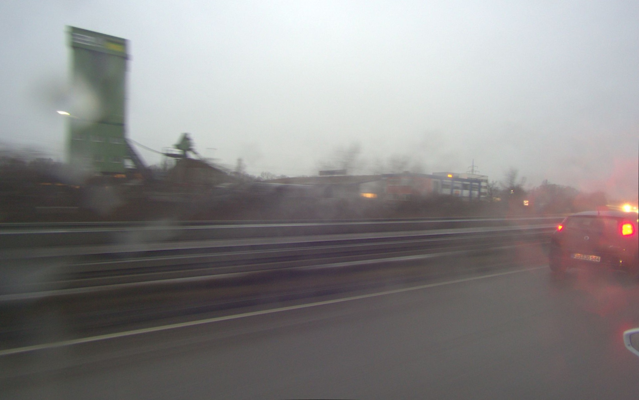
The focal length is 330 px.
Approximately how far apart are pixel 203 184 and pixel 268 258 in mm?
17800

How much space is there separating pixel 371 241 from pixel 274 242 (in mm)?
2243

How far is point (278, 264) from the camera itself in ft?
19.0

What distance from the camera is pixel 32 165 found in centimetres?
1950

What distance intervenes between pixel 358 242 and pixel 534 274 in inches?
139

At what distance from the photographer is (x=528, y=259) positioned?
546 centimetres

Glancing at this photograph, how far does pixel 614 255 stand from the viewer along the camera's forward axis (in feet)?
18.8

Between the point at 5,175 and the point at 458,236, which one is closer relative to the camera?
the point at 458,236

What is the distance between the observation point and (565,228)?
6.28 meters

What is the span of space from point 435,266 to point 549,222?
2380 mm

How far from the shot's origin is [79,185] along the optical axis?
697 inches

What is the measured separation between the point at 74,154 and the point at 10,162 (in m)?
37.1

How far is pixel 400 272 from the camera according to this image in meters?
6.84

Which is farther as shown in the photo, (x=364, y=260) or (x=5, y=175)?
(x=5, y=175)

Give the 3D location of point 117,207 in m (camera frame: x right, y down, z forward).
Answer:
(-10.65, 0.25, 17.07)

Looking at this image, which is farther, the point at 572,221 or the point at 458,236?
the point at 458,236

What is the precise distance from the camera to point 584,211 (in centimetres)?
594

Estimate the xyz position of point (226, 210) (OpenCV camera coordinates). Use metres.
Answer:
(-6.19, 0.48, 21.31)

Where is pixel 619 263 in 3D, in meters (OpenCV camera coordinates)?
(5.26, 1.04, 5.80)

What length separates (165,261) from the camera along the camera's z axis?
4.92 m

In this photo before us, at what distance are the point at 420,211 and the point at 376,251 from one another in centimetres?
2359

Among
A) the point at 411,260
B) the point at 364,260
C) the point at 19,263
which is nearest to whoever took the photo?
the point at 19,263

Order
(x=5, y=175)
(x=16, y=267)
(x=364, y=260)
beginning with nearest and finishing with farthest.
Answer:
(x=16, y=267) → (x=364, y=260) → (x=5, y=175)
